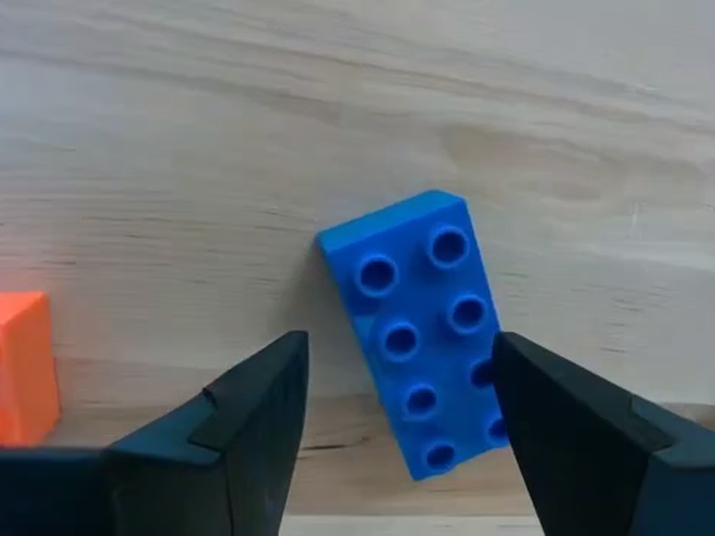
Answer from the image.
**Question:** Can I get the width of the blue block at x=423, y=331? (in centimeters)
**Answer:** Around 3.2 centimeters

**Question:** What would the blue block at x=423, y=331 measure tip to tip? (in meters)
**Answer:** Around 0.065 meters

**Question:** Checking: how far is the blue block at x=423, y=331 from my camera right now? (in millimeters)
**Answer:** Around 109 millimeters

